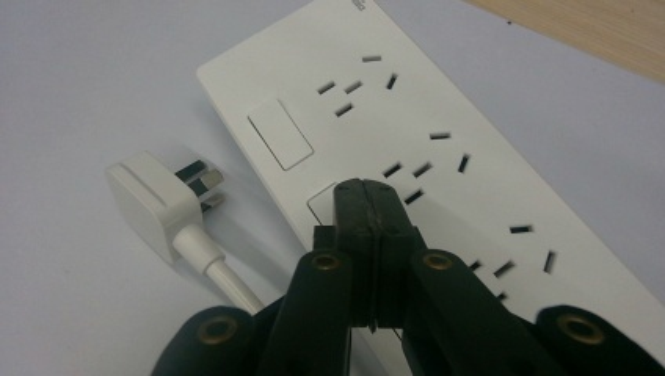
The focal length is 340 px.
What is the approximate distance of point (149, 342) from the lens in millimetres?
137

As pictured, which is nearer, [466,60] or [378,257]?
[378,257]

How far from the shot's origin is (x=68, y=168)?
0.542 feet

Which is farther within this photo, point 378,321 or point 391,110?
point 391,110

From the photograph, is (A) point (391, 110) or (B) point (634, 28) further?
(B) point (634, 28)

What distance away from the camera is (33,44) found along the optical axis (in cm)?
19.2

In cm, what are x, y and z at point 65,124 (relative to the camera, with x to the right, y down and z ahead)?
(-13.7, -3.2, 17.3)

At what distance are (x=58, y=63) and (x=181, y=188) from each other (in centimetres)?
13.4

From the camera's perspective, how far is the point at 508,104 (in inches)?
6.33

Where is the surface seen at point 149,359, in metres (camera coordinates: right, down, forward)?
(-0.073, 0.069, 0.135)

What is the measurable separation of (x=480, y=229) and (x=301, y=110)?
81mm

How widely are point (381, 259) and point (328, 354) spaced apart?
2.9cm

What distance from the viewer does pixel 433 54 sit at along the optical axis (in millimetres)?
172

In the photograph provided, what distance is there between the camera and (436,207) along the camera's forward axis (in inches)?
4.83

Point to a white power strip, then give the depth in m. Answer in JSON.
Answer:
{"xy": [408, 133], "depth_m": 0.132}

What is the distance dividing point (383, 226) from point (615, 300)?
0.09 meters

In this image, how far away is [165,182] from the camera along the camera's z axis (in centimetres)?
12.4

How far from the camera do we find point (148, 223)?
0.12 m
